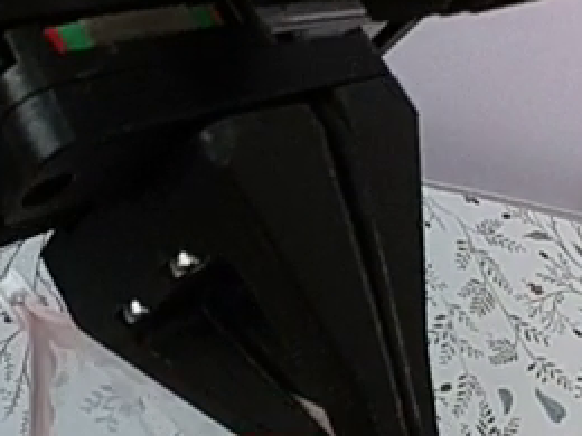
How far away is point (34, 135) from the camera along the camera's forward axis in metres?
0.09

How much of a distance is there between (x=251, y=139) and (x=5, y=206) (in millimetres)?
36

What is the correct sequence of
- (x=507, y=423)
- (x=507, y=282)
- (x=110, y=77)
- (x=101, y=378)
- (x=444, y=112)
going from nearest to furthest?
(x=110, y=77) < (x=101, y=378) < (x=507, y=423) < (x=507, y=282) < (x=444, y=112)

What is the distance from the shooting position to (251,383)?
14.1cm

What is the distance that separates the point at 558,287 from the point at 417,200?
54.3 cm

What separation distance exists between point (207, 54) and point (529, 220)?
0.62 meters

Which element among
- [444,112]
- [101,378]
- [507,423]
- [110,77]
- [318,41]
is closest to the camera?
[110,77]

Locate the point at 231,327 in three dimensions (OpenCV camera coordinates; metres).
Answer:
(-0.011, 0.021, 0.145)

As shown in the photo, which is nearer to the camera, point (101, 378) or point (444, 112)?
point (101, 378)

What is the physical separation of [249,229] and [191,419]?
0.36 meters

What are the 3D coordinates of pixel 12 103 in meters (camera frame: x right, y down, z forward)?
(-0.035, -0.015, 0.091)

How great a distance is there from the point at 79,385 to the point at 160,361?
13.00 inches

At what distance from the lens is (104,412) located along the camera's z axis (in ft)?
1.43

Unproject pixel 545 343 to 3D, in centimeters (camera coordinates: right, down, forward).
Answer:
(20.3, 9.6, 57.8)

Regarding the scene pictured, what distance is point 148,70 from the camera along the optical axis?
0.10 m

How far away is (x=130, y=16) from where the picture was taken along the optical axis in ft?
0.34

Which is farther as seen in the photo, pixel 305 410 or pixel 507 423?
pixel 507 423

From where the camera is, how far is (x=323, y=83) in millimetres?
121

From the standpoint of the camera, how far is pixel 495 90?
2.238 feet

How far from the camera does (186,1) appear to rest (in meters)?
0.11

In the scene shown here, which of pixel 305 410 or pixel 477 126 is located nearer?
pixel 305 410

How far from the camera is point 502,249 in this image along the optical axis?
0.64 metres

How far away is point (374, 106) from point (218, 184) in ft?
0.11
